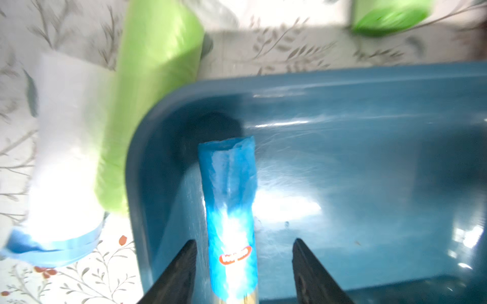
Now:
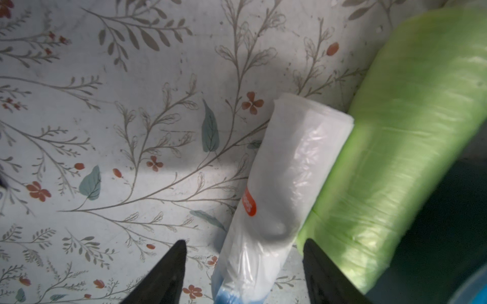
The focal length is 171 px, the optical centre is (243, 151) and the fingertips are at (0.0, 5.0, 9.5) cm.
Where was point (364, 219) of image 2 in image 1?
[114, 142]
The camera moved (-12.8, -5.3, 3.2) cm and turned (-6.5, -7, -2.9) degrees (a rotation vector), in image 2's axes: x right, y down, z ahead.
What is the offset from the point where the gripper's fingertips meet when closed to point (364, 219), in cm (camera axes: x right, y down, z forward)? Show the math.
Match in image 1: (114, 142)
Lens distortion: small
Corrected for the turn = (114, 142) rotated by (6.5, 7, 2.9) degrees = (144, 118)
Disparity in x = 144 - 364 = -220 px
Pixels from centre = 144 - 243 = -99 px
Depth = (focal length × move right - pixels from centre × move ahead) / disparity = (171 × (-12.8) - (-99) × 3.2) / (-220) = (-2188.8 - (-316.8)) / (-220) = -1872 / (-220) = 8.5 cm
Right of the camera ≈ 6.1 cm
Down from the camera ≈ 3.2 cm
Offset = (right, down, depth) - fingertips = (6.1, 3.2, 8.5) - (0.0, 5.0, 9.5) = (6.1, -1.8, -1.0) cm
Would closing now pinch that exact spot? no
